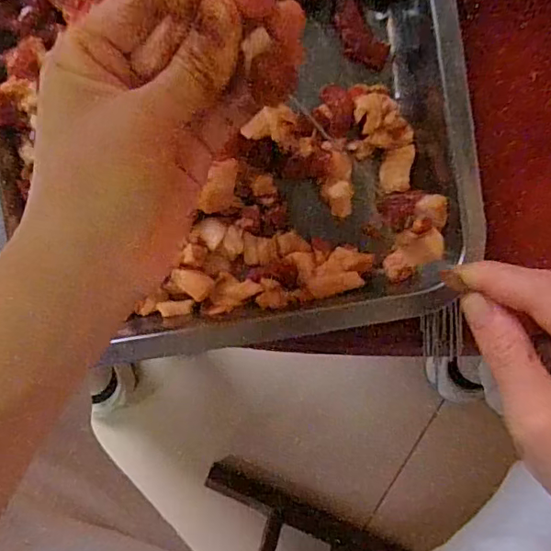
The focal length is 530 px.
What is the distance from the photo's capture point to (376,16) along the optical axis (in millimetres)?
317

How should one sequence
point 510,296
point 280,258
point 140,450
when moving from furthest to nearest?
point 140,450 → point 280,258 → point 510,296

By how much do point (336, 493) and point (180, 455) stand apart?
229 mm

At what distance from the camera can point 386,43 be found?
318mm

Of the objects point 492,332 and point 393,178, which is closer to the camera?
point 492,332

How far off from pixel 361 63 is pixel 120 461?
59.1 cm

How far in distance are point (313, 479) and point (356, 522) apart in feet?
0.276

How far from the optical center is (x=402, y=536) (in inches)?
28.52

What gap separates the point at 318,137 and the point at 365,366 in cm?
52.5

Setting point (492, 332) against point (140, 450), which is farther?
point (140, 450)

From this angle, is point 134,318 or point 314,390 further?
point 314,390

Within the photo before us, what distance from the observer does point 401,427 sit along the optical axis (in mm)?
760

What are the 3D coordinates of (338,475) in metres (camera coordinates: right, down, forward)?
(0.091, 0.288, 0.751)

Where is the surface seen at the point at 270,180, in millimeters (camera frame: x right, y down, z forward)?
(-3, -54, 304)

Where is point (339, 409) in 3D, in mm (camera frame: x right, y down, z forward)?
(93, 195, 767)

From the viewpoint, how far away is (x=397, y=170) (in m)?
0.311

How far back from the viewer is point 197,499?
0.717 metres

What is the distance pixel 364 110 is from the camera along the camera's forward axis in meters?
0.304

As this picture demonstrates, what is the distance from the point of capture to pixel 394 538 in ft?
2.381

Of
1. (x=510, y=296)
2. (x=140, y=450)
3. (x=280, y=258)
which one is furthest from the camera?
(x=140, y=450)

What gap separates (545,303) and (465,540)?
279 millimetres

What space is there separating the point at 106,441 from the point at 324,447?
0.307m

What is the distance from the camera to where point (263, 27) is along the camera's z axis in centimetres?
19.3
